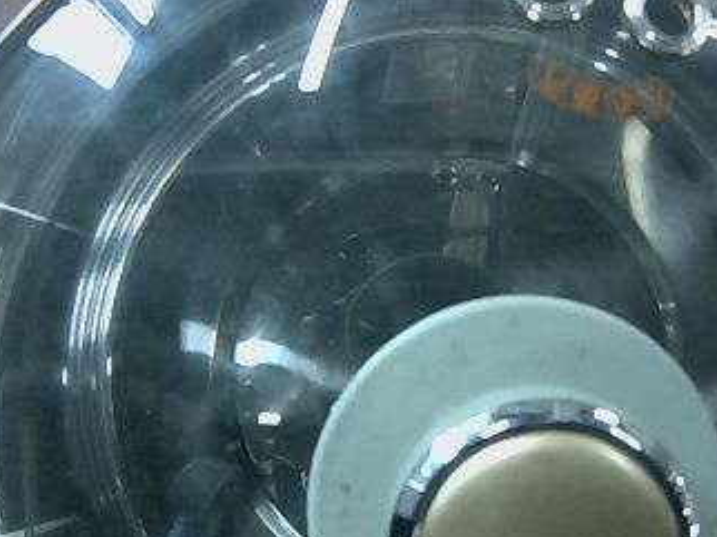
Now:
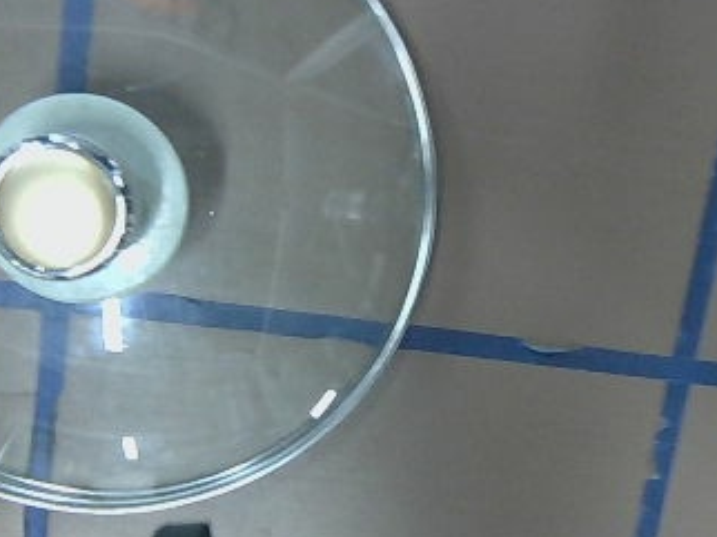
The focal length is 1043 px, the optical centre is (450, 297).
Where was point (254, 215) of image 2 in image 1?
out of view
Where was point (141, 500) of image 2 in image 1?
out of view
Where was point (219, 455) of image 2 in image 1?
out of view
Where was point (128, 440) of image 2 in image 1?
out of view
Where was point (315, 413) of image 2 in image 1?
out of view
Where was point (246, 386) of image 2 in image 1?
out of view
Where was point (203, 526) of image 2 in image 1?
on the gripper
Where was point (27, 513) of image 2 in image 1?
out of view
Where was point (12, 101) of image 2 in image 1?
out of view
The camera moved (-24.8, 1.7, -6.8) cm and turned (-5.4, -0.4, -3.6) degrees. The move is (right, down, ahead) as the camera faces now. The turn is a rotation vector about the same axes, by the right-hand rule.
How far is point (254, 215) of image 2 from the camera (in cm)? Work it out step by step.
In image 1: out of view, so can't triangulate
Estimated depth ≈ 37.9 cm
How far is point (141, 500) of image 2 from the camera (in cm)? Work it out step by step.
In image 1: out of view, so can't triangulate
Estimated depth ≈ 39.8 cm
